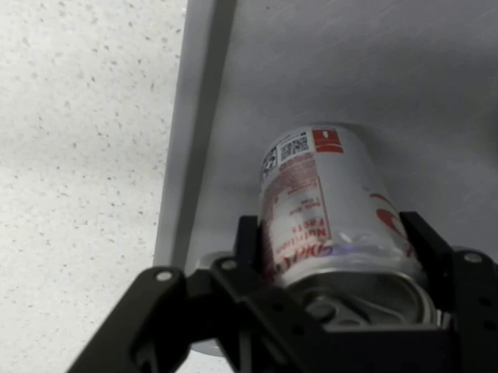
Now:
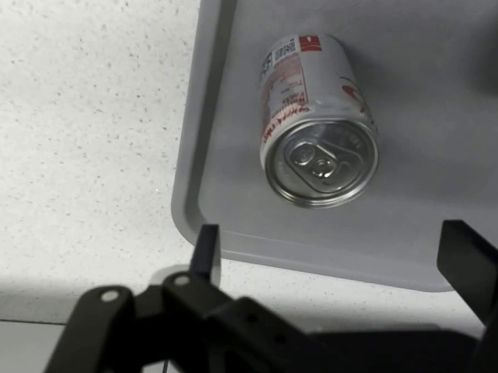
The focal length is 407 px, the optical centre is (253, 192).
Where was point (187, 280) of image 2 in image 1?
on the gripper
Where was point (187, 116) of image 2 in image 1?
[165, 203]
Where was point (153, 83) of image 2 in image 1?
[126, 164]
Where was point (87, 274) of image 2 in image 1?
[54, 369]
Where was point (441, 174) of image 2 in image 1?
hidden
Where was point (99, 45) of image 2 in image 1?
[62, 123]
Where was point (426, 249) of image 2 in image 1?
hidden
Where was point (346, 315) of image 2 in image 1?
out of view
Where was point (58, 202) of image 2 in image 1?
[19, 293]
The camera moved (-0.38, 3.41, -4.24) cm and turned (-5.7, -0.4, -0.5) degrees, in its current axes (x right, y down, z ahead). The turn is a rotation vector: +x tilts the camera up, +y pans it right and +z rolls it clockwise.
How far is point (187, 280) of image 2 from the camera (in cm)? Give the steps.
Same point in image 1: it moves with the camera, so can't triangulate
Depth ≈ 11.4 cm
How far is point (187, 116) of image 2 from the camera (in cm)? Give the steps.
Same point in image 1: (165, 203)
Lens distortion: small
With the camera's turn undone = (165, 203) rotated by (5.7, 0.4, 0.5) degrees = (168, 162)
Disparity in y = 162 − 116 = 46 px
Pixels from centre = 162 − 192 = -30 px
Depth = (focal length × move down − pixels from centre × move ahead) / disparity = (407 × 3.41 − (-30) × (-4.24)) / 46 = (1387.87 − 127.2) / 46 = 1260.67 / 46 = 27.4 cm
